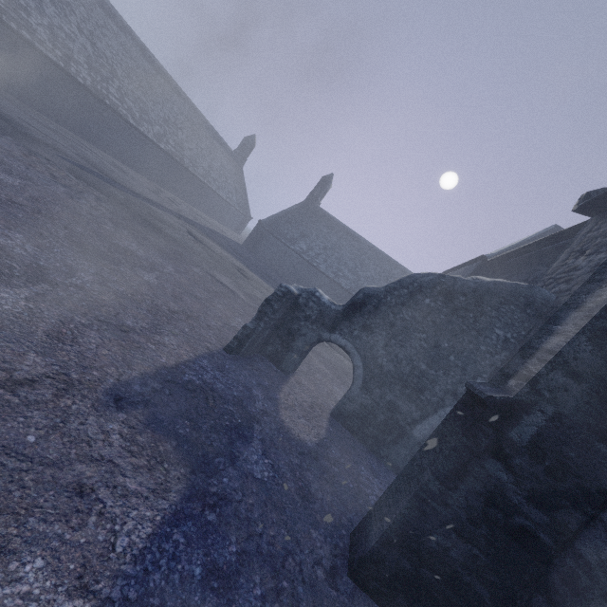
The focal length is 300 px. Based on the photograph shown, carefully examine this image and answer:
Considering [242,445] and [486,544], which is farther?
[242,445]

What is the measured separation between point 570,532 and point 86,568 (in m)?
3.77

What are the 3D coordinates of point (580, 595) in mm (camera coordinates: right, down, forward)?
(2124, 2233, 2324)

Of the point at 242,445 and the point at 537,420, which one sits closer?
the point at 537,420

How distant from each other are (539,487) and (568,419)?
2.20 feet

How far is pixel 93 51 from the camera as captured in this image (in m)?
20.2

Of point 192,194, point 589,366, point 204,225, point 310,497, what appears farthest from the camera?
point 192,194

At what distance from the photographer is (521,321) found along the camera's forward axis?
18.9ft

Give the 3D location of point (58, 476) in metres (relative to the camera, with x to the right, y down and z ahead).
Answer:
(-1.72, 1.22, 2.13)

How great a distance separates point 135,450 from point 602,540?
397 cm

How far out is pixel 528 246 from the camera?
974 cm

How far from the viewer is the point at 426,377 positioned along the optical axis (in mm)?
6102

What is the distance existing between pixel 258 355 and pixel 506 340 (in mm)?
5023

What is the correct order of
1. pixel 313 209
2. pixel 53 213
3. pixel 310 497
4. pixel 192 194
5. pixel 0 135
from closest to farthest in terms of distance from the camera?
pixel 310 497, pixel 53 213, pixel 0 135, pixel 192 194, pixel 313 209

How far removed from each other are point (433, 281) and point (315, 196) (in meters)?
32.9

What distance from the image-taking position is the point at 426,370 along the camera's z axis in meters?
6.12

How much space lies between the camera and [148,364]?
12.8 feet

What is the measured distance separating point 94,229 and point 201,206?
31.0m

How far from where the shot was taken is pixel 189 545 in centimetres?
231

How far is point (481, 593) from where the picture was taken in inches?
110

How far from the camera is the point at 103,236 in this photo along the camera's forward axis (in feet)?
22.7

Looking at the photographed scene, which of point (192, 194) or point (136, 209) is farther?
point (192, 194)

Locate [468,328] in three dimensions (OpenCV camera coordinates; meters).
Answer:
(3.24, 0.49, 5.97)
